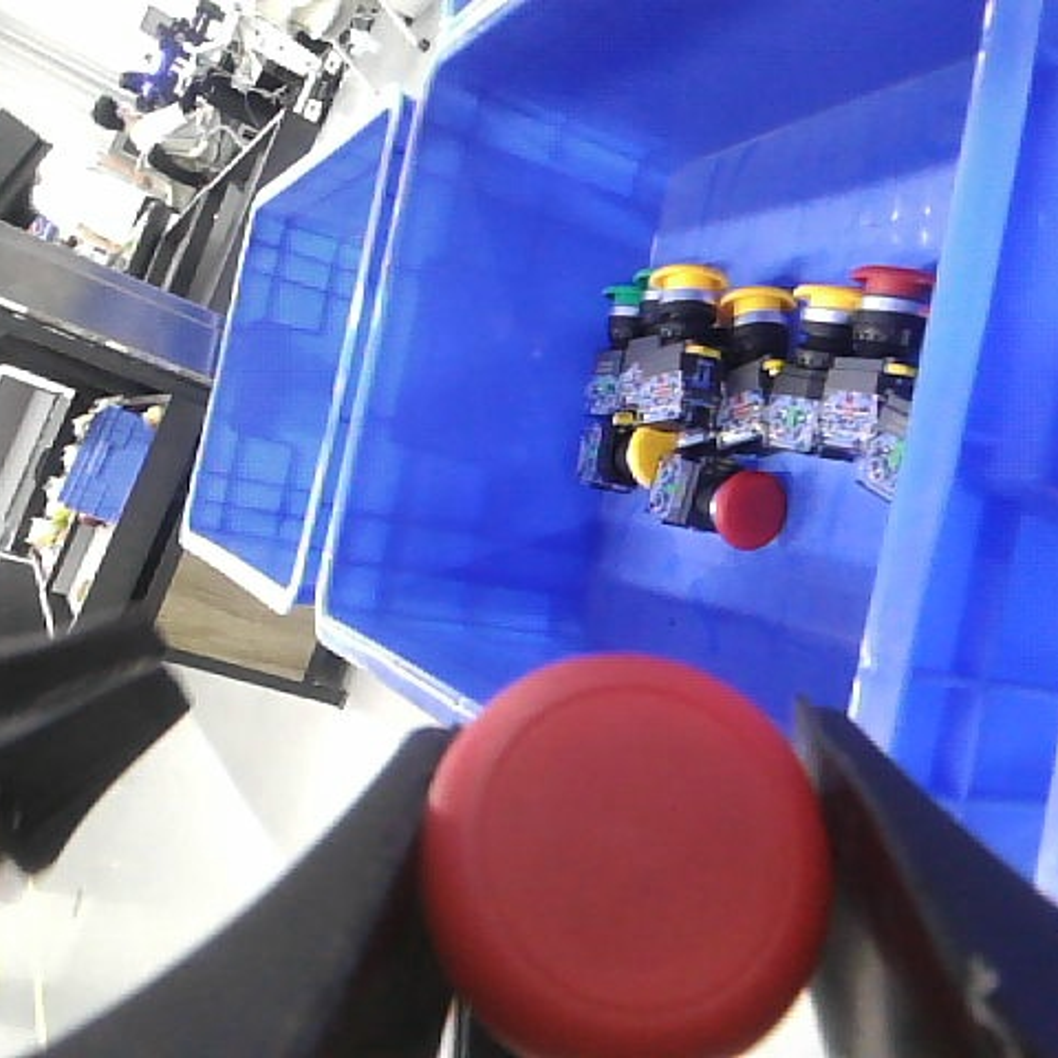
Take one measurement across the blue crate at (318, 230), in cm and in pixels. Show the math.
Physical span ≈ 32.1 cm
Edges: (243, 584), (335, 148)
Span in the image = √((335 − 243)² + (584 − 148)²) = 446 px
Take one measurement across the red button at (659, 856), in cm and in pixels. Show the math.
Physical span ≈ 3.6 cm
Edges: (424, 856), (827, 856)
Span in the image = 827 − 424 = 403 px
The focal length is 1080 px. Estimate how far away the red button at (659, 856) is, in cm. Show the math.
Distance from the camera = focal length × physical span ÷ span in the image = 1080 × 3.6 ÷ 403 = 9.6 cm
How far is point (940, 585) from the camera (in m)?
0.230
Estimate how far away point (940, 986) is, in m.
0.071
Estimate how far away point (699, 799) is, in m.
0.099
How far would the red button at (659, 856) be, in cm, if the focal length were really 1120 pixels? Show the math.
Distance from the camera = focal length × physical span ÷ span in the image = 1120 × 3.6 ÷ 403 = 10.0 cm
